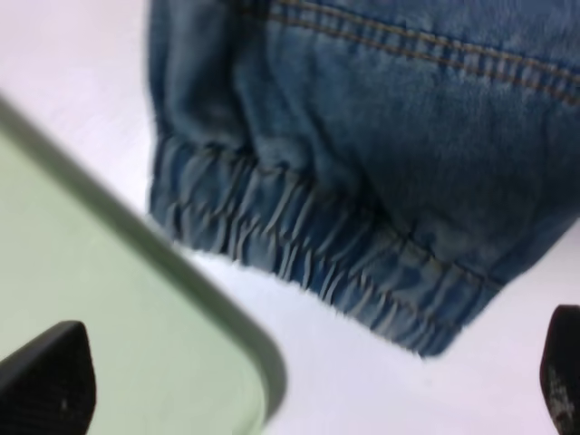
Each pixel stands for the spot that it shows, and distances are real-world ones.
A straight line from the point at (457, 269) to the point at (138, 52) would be 161 mm long.
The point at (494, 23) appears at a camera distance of 190 mm.
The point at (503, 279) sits 211 mm from the camera.
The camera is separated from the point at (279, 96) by 209 mm.
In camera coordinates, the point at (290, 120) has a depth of 209 mm.
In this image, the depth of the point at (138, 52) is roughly 241 mm.
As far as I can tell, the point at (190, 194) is 215 mm from the camera.
